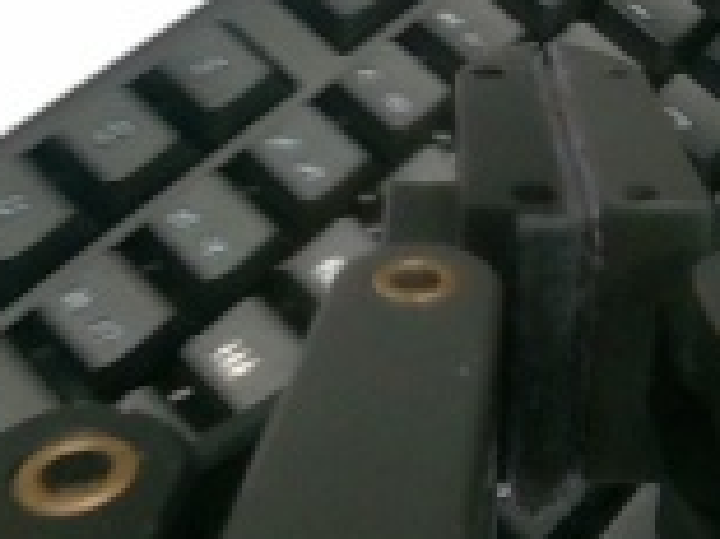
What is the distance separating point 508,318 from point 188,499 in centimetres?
3.4

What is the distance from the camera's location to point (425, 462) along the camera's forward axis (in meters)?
0.061

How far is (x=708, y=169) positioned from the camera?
159mm

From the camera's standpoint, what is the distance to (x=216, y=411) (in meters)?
0.138

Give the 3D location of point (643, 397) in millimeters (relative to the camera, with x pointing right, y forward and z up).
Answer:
(26, 89, -11)

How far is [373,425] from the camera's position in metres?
0.065

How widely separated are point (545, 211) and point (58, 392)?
0.264ft

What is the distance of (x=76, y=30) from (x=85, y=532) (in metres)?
0.147

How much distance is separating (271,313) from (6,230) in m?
0.039

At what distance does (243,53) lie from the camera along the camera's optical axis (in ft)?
0.536

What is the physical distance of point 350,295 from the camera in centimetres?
7.9

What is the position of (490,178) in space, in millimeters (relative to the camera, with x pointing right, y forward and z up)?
(12, 90, 8)

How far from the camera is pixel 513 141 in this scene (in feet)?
0.316

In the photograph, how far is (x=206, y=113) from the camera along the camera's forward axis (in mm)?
158

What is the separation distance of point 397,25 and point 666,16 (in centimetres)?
4.8

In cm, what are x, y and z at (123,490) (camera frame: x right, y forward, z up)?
(-1.4, 6.4, -1.3)

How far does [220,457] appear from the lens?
0.235 feet
